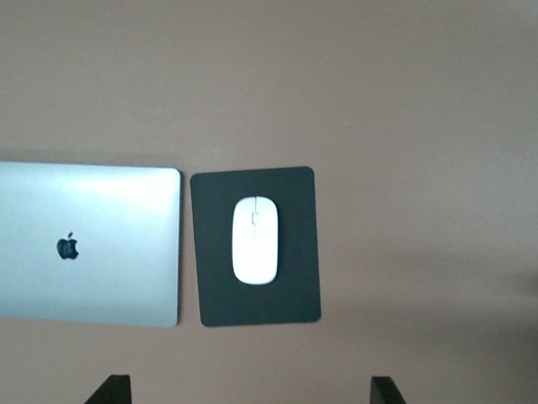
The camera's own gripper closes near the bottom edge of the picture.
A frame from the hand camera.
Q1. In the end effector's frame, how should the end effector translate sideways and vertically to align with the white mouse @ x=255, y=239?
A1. left: 0.7 in / up: 1.4 in

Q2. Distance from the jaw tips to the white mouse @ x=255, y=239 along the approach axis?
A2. 14.4 in

